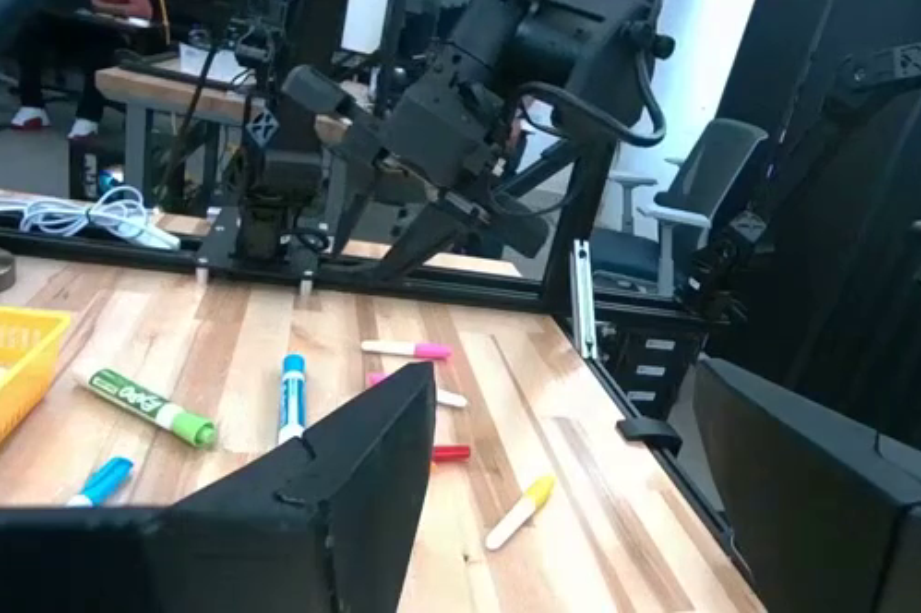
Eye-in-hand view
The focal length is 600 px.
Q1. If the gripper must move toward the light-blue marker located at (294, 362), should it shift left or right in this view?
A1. Left.

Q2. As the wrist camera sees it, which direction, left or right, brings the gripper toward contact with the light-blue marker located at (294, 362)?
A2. Left.

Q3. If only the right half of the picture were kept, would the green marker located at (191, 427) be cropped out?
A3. Yes.

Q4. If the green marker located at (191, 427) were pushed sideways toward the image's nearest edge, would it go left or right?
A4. Left.

